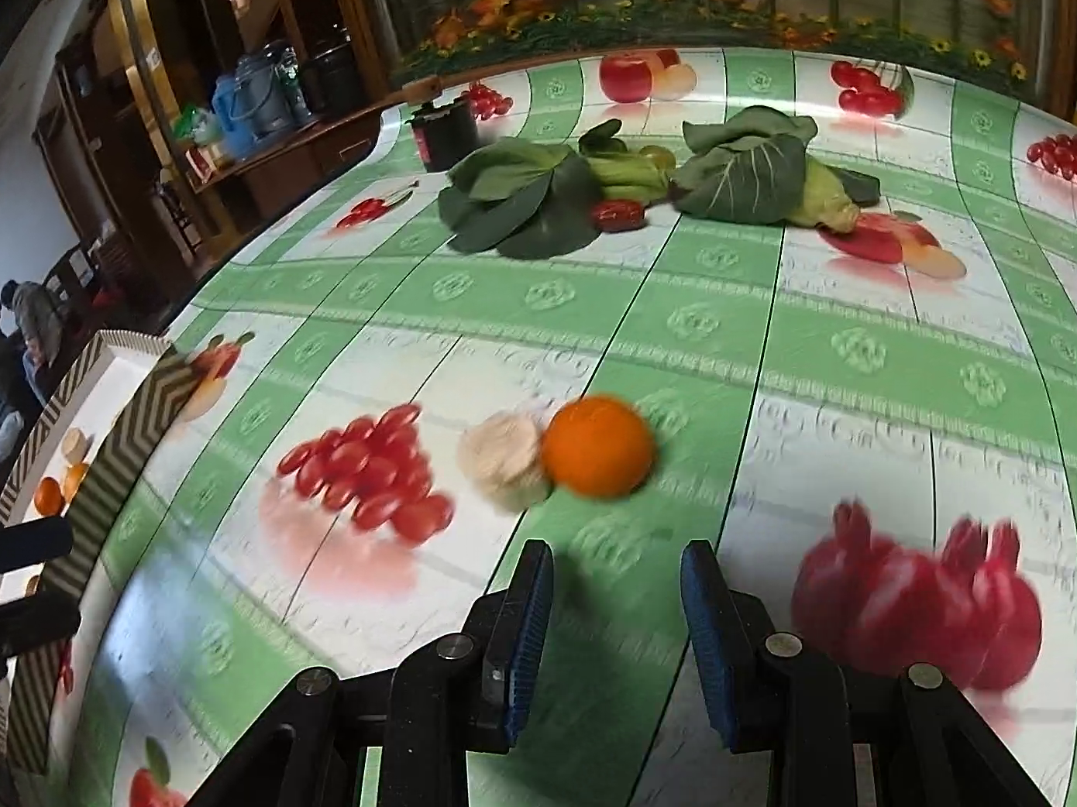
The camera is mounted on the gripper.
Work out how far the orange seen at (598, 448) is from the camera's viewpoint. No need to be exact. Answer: 13 cm.
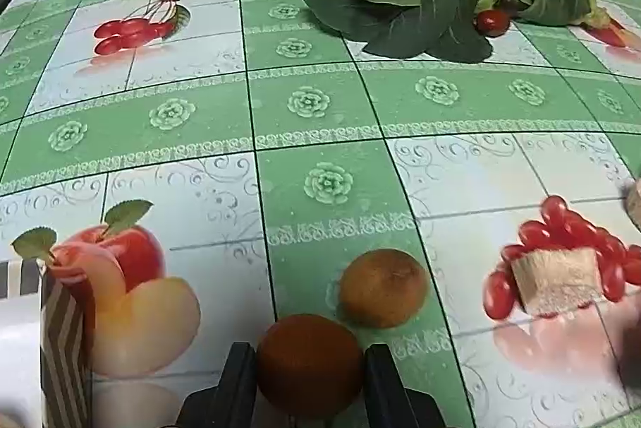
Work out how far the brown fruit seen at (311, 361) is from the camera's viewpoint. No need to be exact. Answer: 11 cm.
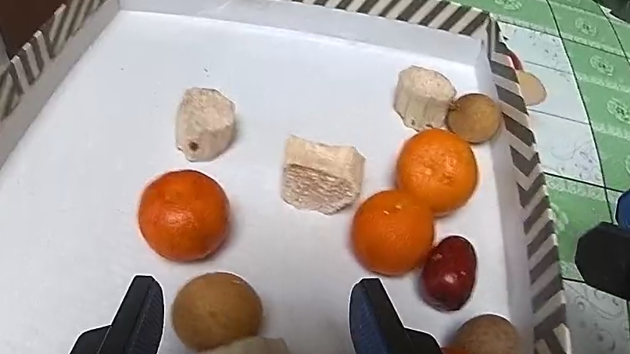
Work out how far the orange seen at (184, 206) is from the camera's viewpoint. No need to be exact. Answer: 16 cm.
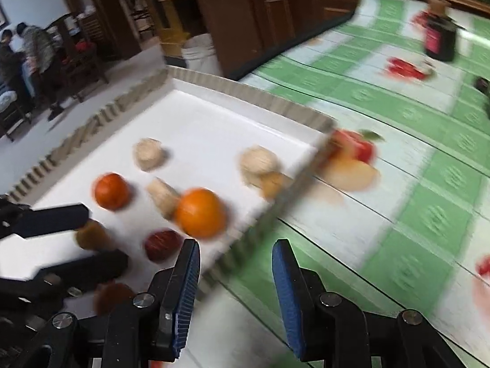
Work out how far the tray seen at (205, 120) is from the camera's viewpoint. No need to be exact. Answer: 28 cm.
